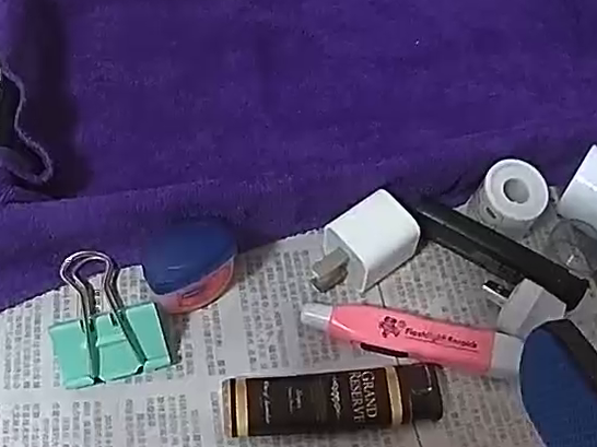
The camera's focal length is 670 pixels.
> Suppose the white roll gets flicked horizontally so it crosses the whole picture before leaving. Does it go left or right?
left
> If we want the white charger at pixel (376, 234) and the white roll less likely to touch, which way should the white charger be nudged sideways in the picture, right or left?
left
